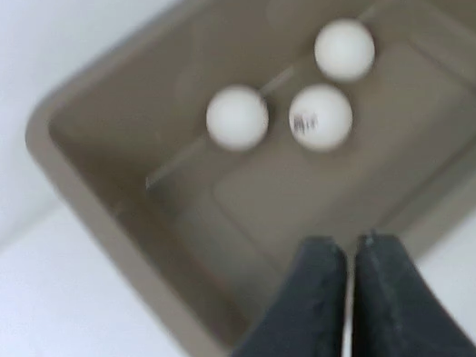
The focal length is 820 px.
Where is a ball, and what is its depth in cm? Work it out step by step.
Pixel: (321, 108)
Edges: (321, 84), (321, 151)
Size in pixels = 151 - 84 = 67 px
Actual size ≈ 4.1 cm
Depth = focal length * actual size / size in pixels = 820 * 4.1 / 67 = 50.2 cm
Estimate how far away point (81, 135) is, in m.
0.477
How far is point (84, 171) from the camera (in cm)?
46.1
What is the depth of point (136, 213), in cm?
47.6
